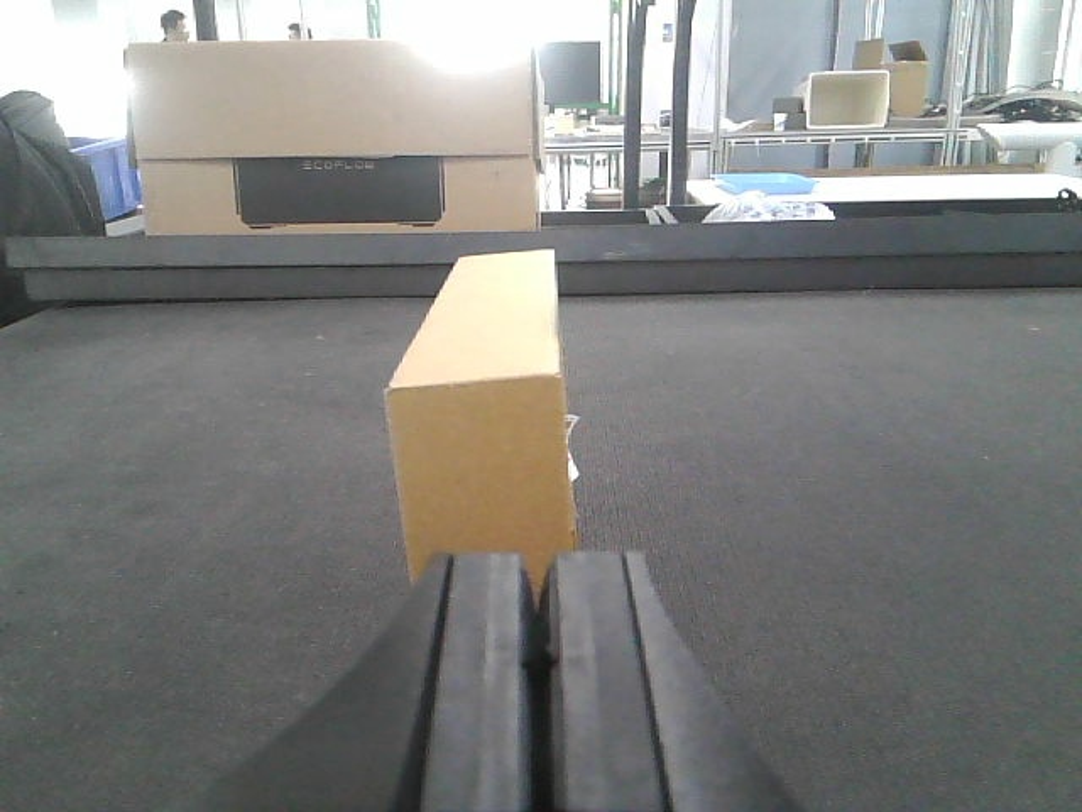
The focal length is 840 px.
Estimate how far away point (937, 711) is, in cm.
32.6
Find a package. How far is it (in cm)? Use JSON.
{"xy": [482, 408], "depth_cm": 24.9}
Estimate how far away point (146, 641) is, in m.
0.385
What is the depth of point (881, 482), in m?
0.514
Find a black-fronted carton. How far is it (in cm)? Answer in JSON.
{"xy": [340, 161], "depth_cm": 100.1}
